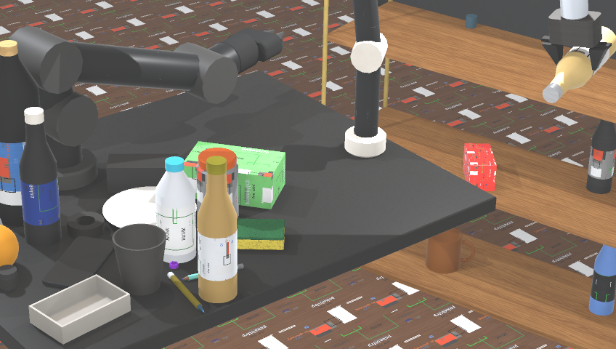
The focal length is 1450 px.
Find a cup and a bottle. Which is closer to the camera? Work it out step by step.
Cup: pixel (139, 257), depth ≈ 219.2 cm
Bottle: pixel (576, 68), depth ≈ 249.7 cm
Comparison: 219.2 < 249.7
Closer: cup
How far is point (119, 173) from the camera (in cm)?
250.8
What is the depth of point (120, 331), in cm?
214.6
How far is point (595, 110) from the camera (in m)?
3.205
